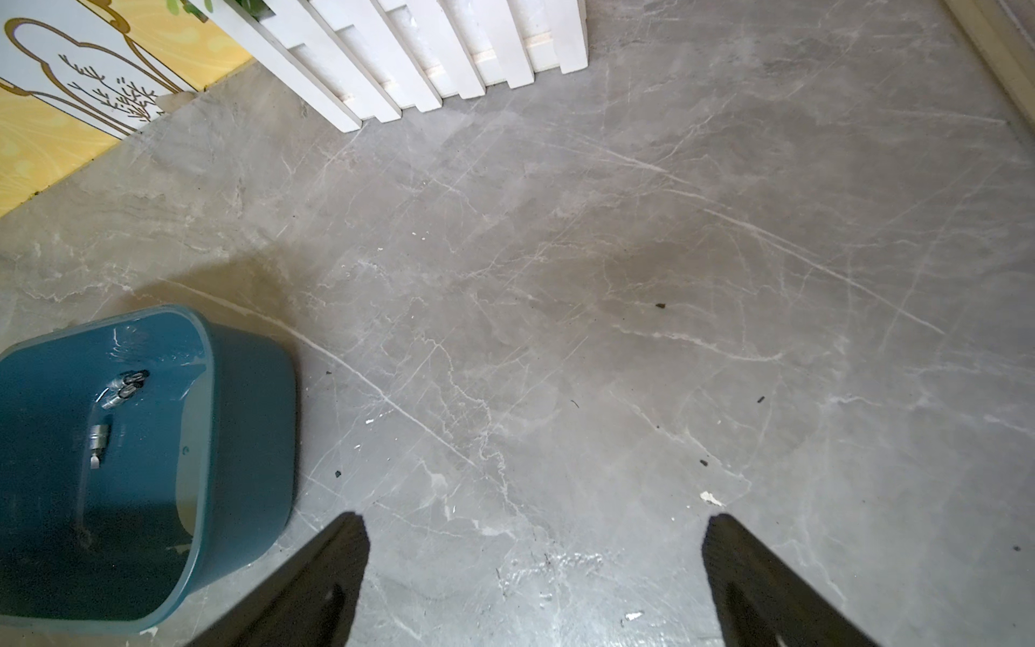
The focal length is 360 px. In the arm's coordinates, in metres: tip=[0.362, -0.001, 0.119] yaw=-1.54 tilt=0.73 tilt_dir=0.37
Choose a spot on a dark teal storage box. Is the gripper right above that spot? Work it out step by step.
Dark teal storage box: pixel (120, 535)
Spot straight below the gripper: (589, 469)
Gap right in the picture ≈ -0.370 m
Gap up in the picture ≈ -0.064 m
Picture right, in the arm's axes = (cos(yaw), sin(yaw)) = (cos(-1.54), sin(-1.54)) = (0.031, -1.000)
Picture up, in the arm's axes = (-sin(yaw), cos(yaw)) = (1.000, 0.031)
Move = gap right × picture right + gap up × picture up = -0.370 × (0.031, -1.000) + (-0.064) × (1.000, 0.031) = (-0.075, 0.368) m
Target = tip + move = (0.362, -0.001) + (-0.075, 0.368) = (0.287, 0.367) m
Length of the move = √((-0.075)² + 0.368²) = 0.376 m
Lined up (within 0.02 m)? 0.376 ≥ 0.02, so no
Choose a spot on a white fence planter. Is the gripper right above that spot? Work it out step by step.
White fence planter: pixel (368, 57)
Spot straight below the gripper: (589, 469)
Gap right in the picture ≈ -0.134 m
Gap up in the picture ≈ 0.242 m
Picture right, in the arm's axes = (cos(yaw), sin(yaw)) = (cos(-1.54), sin(-1.54)) = (0.031, -1.000)
Picture up, in the arm's axes = (-sin(yaw), cos(yaw)) = (1.000, 0.031)
Move = gap right × picture right + gap up × picture up = -0.134 × (0.031, -1.000) + 0.242 × (1.000, 0.031) = (0.238, 0.142) m
Target = tip + move = (0.362, -0.001) + (0.238, 0.142) = (0.600, 0.141) m
Length of the move = √(0.238² + 0.142²) = 0.277 m
Lined up (within 0.02 m)? 0.277 ≥ 0.02, so no
